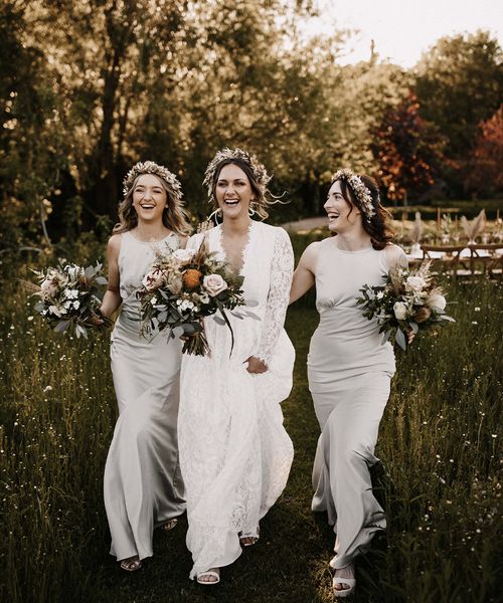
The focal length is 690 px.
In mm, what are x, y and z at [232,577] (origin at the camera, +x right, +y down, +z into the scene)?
(-113, 1675, 4160)

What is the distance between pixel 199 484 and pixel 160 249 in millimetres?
1613

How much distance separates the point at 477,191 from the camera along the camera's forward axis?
42.2 meters

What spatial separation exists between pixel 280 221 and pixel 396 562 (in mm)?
13950

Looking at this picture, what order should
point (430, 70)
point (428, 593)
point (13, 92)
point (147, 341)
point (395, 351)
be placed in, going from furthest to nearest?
point (430, 70) → point (13, 92) → point (395, 351) → point (147, 341) → point (428, 593)

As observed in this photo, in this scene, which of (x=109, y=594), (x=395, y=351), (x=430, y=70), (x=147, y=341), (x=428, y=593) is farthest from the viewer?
(x=430, y=70)

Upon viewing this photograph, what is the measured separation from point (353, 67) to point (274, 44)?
203 cm

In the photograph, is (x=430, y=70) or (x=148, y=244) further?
(x=430, y=70)

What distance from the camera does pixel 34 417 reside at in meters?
5.24

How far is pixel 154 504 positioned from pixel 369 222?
7.92 ft

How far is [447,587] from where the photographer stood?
3.03 meters

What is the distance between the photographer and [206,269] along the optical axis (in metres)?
4.03

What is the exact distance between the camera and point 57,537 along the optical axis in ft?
12.3

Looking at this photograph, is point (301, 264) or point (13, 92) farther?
point (13, 92)

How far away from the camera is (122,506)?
14.0 ft

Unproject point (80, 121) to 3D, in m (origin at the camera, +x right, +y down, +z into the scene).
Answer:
(-3.12, -3.31, 12.57)

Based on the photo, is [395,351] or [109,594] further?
[395,351]

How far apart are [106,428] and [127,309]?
1.01m

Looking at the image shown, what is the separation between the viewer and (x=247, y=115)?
14500mm

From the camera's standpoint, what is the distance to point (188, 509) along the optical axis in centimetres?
420

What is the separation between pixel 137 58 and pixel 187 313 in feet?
34.9

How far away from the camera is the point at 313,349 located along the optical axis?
4789 mm

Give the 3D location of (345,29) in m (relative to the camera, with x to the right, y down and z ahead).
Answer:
(1.97, -5.71, 14.38)
